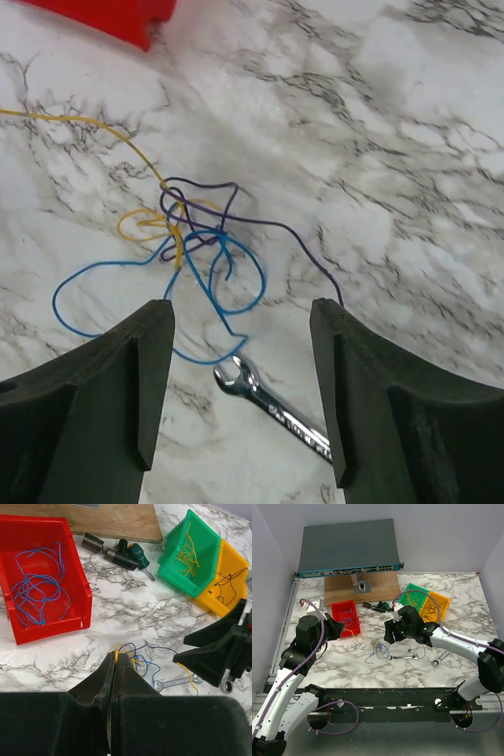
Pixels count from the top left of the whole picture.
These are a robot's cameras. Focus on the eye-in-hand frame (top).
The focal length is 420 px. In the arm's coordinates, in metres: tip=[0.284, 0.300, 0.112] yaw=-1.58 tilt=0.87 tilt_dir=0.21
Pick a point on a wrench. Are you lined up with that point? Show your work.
Wrench: pixel (271, 404)
Where the gripper would land if lowered vertically: (288, 282)
Offset right in the picture: about -0.010 m
Offset up in the picture: about -0.072 m
Picture right, in the arm's axes = (cos(yaw), sin(yaw)) = (cos(-1.58), sin(-1.58)) = (-0.009, -1.000)
Picture up, in the arm's axes = (-sin(yaw), cos(yaw)) = (1.000, -0.009)
Move = offset right * picture right + offset up * picture up = -0.010 * (-0.009, -1.000) + (-0.072) * (1.000, -0.009) = (-0.072, 0.011) m
Target = tip + move = (0.284, 0.300) + (-0.072, 0.011) = (0.212, 0.311) m
Length of the move = sqrt((-0.072)^2 + 0.011^2) = 0.073 m
Lined up (within 0.02 m)? 0.073 >= 0.02, so no
